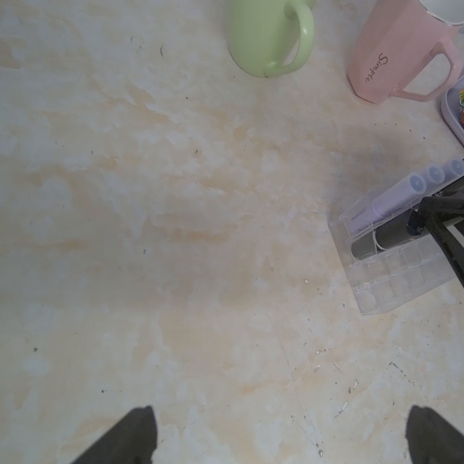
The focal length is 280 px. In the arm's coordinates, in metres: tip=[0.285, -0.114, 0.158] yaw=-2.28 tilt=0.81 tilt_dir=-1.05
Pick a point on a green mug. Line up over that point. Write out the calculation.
Green mug: at (270, 20)
Going straight down, the gripper lands at: (214, 373)
Error right in the picture ~ 0.025 m
Error up in the picture ~ 0.278 m
Picture right, in the arm's axes = (cos(yaw), sin(yaw)) = (cos(-2.28), sin(-2.28)) = (-0.651, -0.759)
Picture up, in the arm's axes = (-sin(yaw), cos(yaw)) = (0.759, -0.651)
Move = error right * picture right + error up * picture up = 0.025 * (-0.651, -0.759) + 0.278 * (0.759, -0.651) = (0.195, -0.200) m
Target = tip + move = (0.285, -0.114) + (0.195, -0.200) = (0.480, -0.314) m
Length of the move = sqrt(0.195**2 + (-0.200)**2) = 0.279 m
Lined up to begin with (within 0.02 m)? 0.279 >= 0.02, so no
